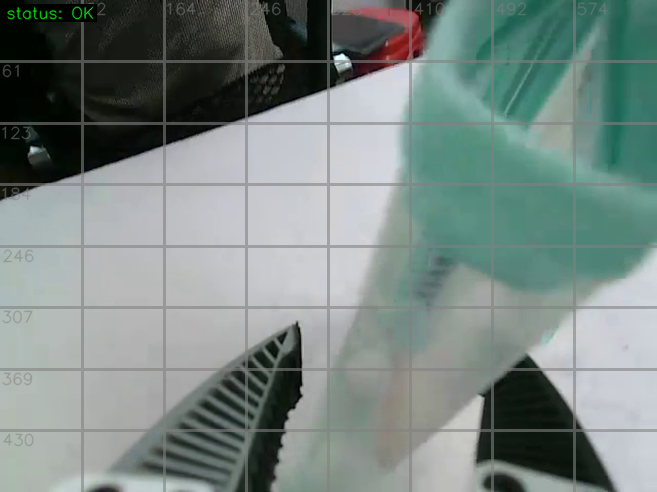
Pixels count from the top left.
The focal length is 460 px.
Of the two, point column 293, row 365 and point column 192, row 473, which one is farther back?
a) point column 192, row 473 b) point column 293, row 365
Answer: b
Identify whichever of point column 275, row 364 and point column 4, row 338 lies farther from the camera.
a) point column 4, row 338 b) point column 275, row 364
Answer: a
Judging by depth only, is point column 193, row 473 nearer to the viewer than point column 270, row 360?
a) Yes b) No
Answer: a
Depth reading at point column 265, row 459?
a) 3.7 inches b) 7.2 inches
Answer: a
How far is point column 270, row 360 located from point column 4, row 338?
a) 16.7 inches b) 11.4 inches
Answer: b
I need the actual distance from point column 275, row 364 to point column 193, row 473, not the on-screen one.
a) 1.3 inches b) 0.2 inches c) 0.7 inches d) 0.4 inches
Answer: a
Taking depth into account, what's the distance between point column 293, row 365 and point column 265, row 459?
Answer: 1.1 inches
